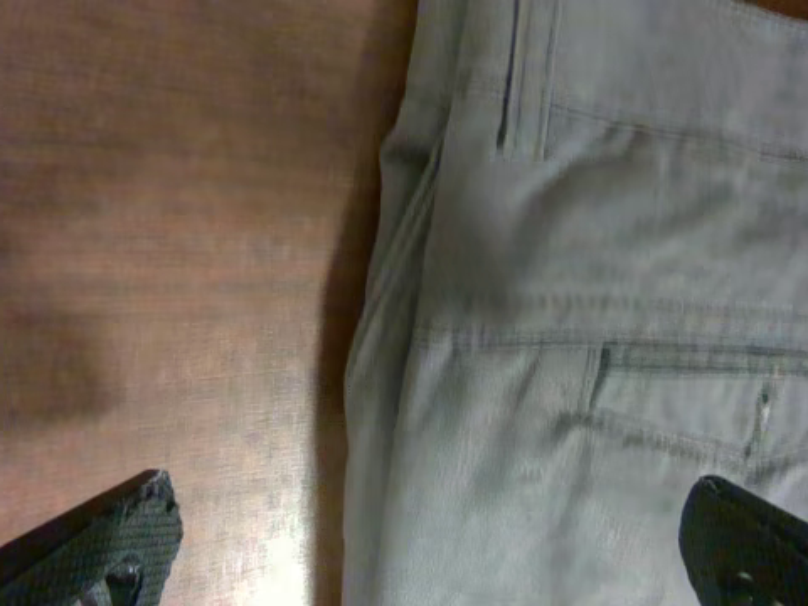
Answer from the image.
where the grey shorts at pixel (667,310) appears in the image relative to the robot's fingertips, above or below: above
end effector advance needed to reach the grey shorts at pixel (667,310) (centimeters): 6.0
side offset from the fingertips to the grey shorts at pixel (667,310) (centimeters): 6.4 right
